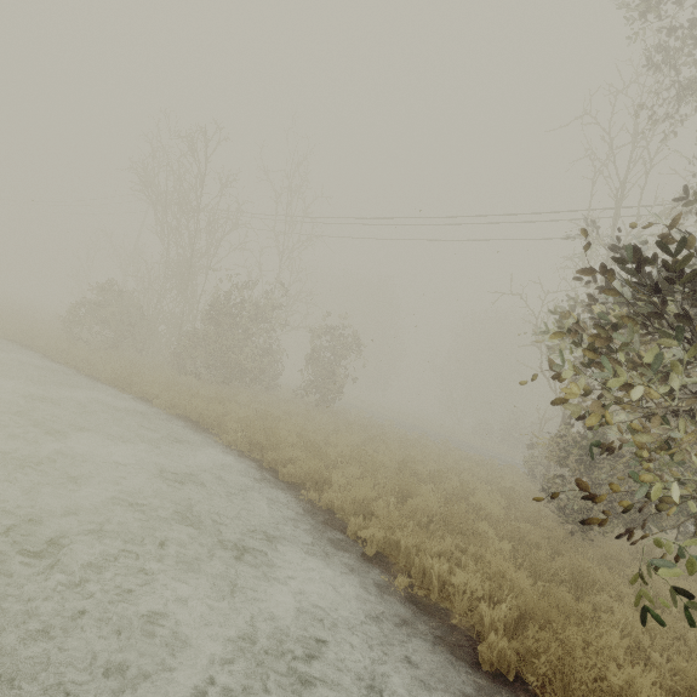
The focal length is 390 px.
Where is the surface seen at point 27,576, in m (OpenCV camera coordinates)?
(-3.29, 2.35, 4.02)

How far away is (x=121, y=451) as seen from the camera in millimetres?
8025

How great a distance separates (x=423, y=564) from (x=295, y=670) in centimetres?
241

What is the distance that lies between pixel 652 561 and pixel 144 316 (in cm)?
2188

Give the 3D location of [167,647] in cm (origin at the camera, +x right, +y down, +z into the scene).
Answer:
(-162, 271, 346)

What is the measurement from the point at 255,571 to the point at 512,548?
4.99m

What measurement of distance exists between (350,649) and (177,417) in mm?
9169

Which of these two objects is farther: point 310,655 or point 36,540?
point 36,540

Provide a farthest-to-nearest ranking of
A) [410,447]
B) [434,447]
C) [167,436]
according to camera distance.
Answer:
1. [434,447]
2. [410,447]
3. [167,436]

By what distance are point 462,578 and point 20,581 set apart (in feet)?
16.3

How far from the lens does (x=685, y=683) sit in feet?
12.4

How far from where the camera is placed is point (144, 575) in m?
4.43

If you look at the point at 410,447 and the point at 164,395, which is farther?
the point at 410,447

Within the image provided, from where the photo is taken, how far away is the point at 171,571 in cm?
458

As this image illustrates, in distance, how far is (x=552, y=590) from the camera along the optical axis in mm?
4657

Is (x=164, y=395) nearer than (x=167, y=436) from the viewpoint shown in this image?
No

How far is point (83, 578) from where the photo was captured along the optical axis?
4.14 meters

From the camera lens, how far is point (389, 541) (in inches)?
241

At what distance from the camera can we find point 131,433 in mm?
9268

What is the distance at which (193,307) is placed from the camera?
65.2 feet

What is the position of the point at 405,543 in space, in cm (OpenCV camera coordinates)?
(88, 300, 578)

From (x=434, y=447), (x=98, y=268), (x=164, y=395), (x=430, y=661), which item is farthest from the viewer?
(x=98, y=268)
